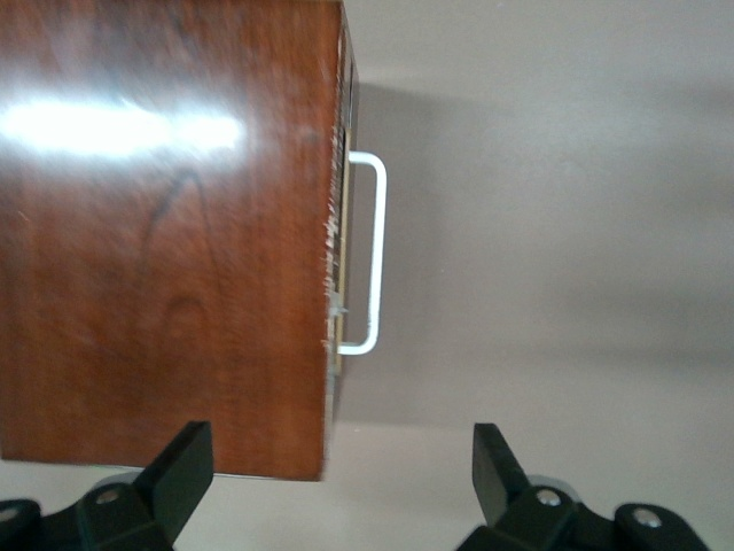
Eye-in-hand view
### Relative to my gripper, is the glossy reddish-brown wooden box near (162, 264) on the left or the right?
left

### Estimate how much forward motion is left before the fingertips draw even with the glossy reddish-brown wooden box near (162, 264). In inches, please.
about 6.1 inches

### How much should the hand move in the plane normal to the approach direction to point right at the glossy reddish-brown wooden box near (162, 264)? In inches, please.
5.4 inches left, then 2.4 inches up

